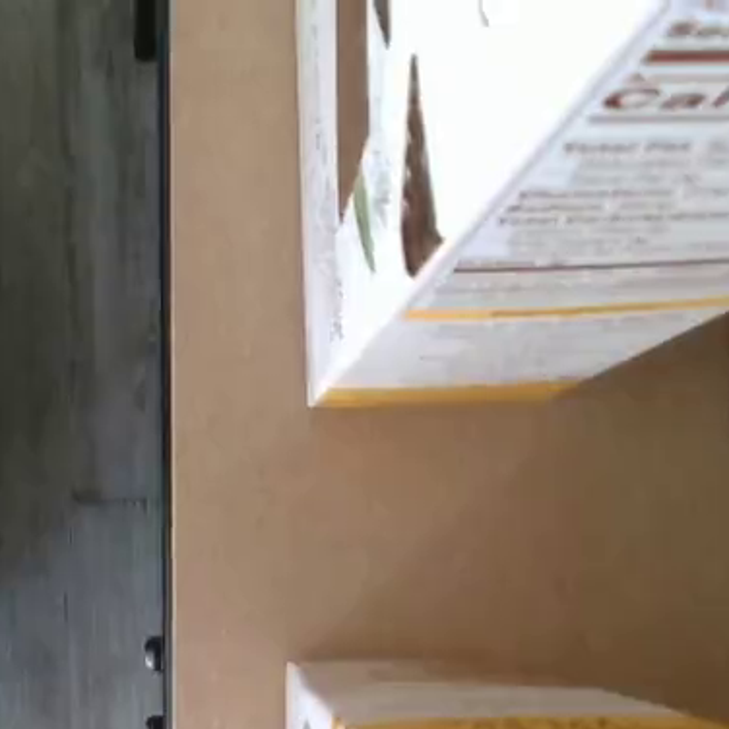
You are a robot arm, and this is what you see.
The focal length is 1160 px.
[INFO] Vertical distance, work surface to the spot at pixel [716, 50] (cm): 17.5
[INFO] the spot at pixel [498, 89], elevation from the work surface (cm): 15.4
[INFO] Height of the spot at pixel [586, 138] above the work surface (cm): 15.9
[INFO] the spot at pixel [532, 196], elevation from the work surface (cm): 14.5
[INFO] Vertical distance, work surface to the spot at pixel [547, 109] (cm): 16.3
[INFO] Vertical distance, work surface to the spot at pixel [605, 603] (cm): 0.0
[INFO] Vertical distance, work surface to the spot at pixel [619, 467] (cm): 0.0
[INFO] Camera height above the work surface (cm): 25.2
